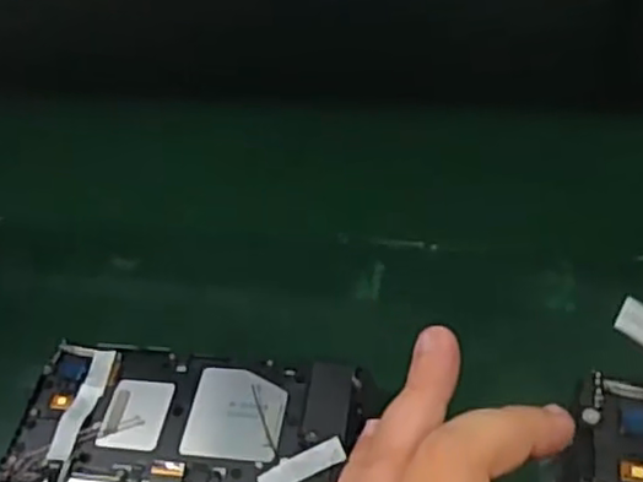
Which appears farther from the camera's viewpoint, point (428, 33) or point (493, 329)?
point (428, 33)

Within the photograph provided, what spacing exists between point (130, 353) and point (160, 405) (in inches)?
1.26

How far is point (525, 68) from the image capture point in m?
0.887

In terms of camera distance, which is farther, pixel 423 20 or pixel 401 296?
pixel 423 20

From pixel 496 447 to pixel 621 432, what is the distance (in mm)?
49

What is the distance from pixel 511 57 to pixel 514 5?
0.059 meters

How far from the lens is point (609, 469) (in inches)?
8.73

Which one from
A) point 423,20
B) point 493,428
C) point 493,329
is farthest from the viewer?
point 423,20

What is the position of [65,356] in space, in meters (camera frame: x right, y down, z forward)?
(-0.117, 0.052, 0.369)

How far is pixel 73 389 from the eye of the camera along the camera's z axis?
0.358 metres

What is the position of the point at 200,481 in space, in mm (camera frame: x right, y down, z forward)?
(-48, 96, 324)

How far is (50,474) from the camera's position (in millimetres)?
335

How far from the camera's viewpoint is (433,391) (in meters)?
0.226

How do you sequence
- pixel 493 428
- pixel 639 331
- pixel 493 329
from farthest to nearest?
pixel 493 329
pixel 639 331
pixel 493 428

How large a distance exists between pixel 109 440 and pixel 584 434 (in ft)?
0.667

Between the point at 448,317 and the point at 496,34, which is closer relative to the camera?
the point at 448,317

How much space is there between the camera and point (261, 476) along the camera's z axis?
0.322 metres

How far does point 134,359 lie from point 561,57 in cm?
68.5

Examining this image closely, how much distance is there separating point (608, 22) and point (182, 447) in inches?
28.67

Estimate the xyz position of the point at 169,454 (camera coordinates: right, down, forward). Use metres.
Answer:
(-0.062, 0.088, 0.335)

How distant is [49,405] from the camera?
0.356 metres

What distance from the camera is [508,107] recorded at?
0.902 metres

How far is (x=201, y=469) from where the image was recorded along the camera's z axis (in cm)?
32.7
